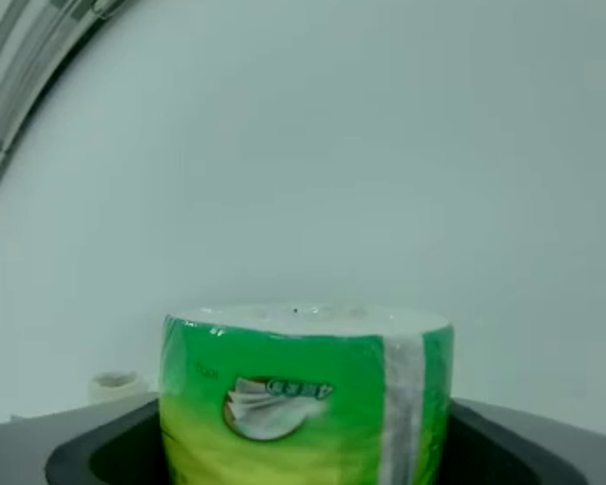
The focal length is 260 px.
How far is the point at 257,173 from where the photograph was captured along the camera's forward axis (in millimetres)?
223

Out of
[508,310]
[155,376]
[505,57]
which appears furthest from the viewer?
[155,376]

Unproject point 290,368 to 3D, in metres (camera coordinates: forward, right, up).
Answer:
(0.056, -0.003, -0.028)

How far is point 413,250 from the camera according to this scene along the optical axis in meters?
0.159

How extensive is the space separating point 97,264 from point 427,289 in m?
0.393

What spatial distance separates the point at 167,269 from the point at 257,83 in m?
0.211

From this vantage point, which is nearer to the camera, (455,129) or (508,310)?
(508,310)

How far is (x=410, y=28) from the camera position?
19.5cm

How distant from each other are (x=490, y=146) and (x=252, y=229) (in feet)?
0.607

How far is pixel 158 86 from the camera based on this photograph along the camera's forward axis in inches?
13.82

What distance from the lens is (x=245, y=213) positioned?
21.9 cm

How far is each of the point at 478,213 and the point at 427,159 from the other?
1.96 inches

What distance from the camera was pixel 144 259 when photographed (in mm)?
265

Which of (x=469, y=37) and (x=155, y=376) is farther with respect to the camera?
(x=155, y=376)

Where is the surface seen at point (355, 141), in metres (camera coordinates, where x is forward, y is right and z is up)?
(0.192, 0.039, 0.076)

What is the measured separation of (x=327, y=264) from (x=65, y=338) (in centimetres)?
44.4

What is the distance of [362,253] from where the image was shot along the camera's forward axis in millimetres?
172

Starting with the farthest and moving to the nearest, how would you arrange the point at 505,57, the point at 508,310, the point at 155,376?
the point at 155,376 → the point at 505,57 → the point at 508,310

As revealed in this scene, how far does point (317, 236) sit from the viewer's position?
188mm

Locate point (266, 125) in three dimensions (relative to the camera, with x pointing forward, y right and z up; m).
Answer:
(0.232, -0.034, 0.107)

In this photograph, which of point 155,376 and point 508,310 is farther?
point 155,376

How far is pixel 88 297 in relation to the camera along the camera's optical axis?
0.309 metres

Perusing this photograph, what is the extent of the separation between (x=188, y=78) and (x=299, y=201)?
0.898 feet
